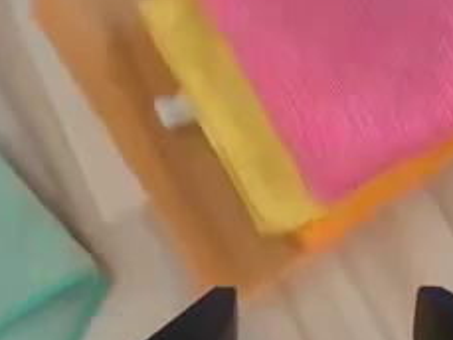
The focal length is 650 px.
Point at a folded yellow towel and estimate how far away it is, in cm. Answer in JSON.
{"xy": [222, 109], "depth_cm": 32.8}
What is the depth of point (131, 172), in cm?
35.6
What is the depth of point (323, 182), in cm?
30.6
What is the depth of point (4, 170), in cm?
33.9
